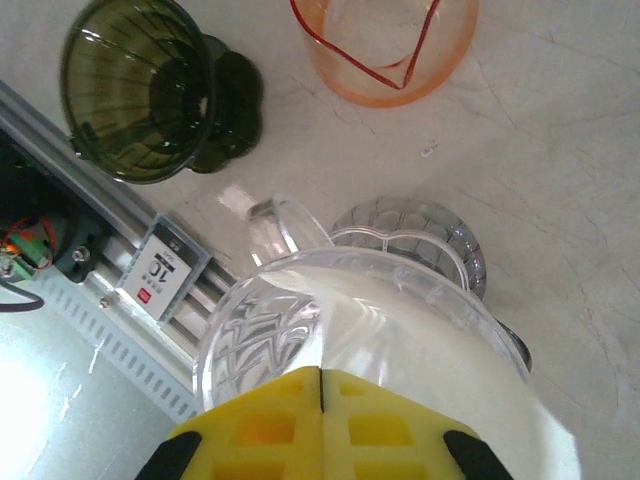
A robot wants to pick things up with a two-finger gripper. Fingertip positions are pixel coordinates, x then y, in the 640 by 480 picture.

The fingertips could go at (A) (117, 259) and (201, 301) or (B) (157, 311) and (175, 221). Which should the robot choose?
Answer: A

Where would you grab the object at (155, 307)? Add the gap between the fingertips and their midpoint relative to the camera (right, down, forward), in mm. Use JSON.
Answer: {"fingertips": [[130, 243], [196, 302]], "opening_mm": 78, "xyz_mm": [-131, 27, 337]}

